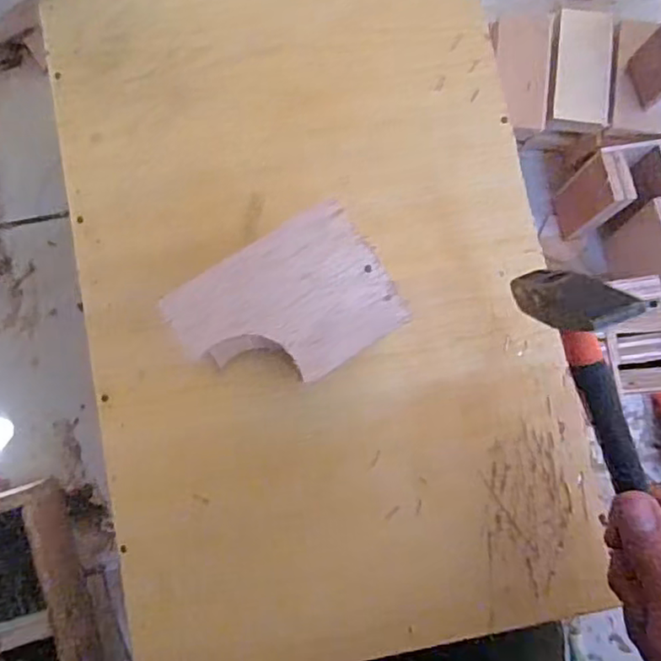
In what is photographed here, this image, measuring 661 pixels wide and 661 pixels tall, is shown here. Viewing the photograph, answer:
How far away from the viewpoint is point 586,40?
1.519 feet

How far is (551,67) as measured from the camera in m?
0.465

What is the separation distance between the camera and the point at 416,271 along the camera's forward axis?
384 millimetres

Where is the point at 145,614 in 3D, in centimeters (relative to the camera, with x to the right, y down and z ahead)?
(-11.2, 17.0, 37.1)

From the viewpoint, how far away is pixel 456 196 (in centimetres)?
39.2

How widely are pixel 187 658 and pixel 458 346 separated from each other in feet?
0.818

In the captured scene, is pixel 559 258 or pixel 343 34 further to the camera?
pixel 559 258

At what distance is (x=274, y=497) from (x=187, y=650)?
102 mm

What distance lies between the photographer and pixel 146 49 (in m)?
0.386

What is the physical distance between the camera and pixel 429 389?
379 millimetres

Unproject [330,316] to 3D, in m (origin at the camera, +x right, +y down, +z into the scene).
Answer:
(0.000, -0.007, 0.289)

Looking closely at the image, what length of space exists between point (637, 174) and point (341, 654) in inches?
15.52

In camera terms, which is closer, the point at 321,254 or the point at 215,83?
the point at 321,254

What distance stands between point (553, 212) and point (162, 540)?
0.404 metres

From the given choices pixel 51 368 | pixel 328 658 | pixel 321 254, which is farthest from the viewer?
pixel 51 368

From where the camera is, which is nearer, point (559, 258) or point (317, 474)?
point (317, 474)

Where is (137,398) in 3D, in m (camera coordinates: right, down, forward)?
(-0.121, 0.042, 0.375)

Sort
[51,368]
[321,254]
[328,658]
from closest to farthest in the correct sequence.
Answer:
[321,254] → [328,658] → [51,368]

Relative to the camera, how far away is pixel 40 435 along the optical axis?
0.499 metres

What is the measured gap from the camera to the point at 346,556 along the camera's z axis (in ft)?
1.225

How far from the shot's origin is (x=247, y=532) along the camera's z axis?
376mm

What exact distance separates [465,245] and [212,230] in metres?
0.166

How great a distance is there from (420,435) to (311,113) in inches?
8.78
